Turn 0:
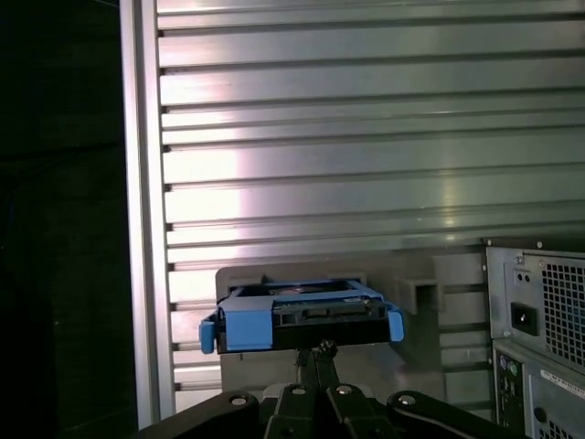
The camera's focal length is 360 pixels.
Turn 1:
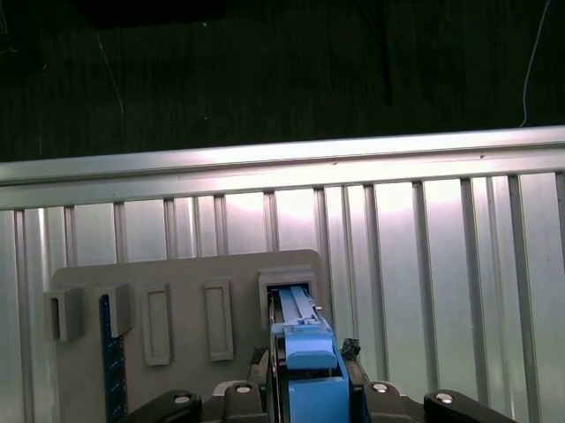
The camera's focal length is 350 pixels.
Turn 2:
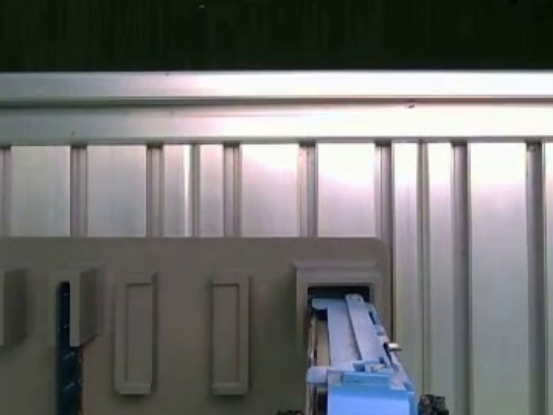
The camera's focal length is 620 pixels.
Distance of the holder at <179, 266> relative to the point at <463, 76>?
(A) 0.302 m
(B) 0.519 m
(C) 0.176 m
C
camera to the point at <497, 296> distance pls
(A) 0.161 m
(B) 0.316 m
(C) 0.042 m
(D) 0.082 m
B
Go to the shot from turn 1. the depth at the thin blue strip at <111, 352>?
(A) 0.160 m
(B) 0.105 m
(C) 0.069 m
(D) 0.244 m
D
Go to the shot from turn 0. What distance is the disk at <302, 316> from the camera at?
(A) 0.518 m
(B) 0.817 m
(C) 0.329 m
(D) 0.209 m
D
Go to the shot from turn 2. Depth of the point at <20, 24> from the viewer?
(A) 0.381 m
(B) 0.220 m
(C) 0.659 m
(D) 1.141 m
D
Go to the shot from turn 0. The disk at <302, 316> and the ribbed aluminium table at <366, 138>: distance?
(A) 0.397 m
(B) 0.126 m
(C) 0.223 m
C
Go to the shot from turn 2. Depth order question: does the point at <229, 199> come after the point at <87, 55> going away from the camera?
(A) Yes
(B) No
B
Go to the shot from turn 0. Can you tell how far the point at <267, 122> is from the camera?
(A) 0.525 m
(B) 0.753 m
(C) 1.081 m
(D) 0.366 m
D
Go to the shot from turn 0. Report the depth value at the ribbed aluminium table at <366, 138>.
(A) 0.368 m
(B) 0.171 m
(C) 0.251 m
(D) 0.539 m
A
